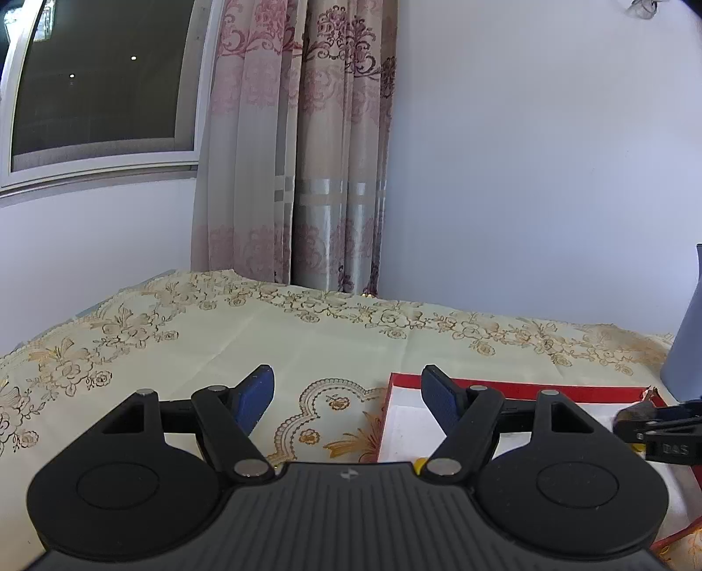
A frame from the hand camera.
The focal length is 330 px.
Input: how far the spot at pixel column 387, row 114 from the spot at pixel column 260, row 266
Answer in metres.
Output: 0.747 metres
Input: distance camera the spot at pixel column 209, row 431
Answer in metres.
Output: 0.072 metres
Input: Which lies at a shorter distance from the camera: the spot at pixel column 577, row 396 or the spot at pixel column 260, row 266?
Output: the spot at pixel column 577, row 396
Input: Let me check the distance from the spot at pixel column 285, row 227 to the spot at pixel column 577, row 396. Answer in metres.
Output: 0.719 metres
Input: Camera-to-spot at pixel column 285, row 227 range? Answer in metres.
Output: 0.804 metres
Input: From the camera, how far is the spot at pixel column 171, row 301? Answer in metres.
Output: 0.464 metres
Input: Tell me which of the spot at pixel column 137, row 480 and the spot at pixel column 387, row 114 sits nearer to the lens.
Output: the spot at pixel column 137, row 480
